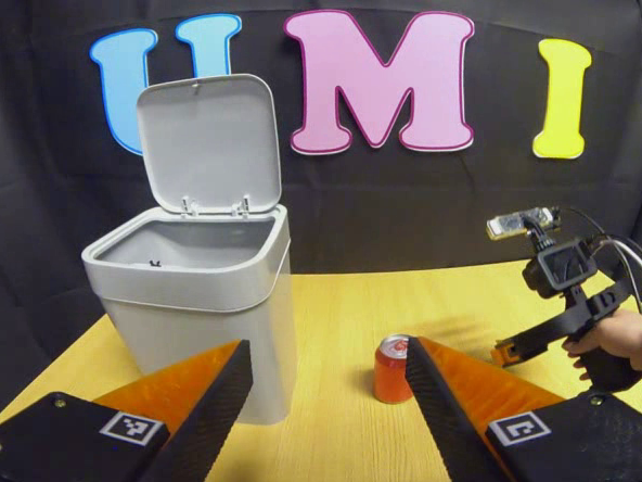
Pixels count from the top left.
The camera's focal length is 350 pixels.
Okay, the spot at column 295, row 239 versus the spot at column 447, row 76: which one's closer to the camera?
the spot at column 447, row 76

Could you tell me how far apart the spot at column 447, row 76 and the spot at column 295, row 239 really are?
around 50.0cm

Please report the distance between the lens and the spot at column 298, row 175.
around 67.9cm

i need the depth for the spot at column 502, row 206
around 69.0cm

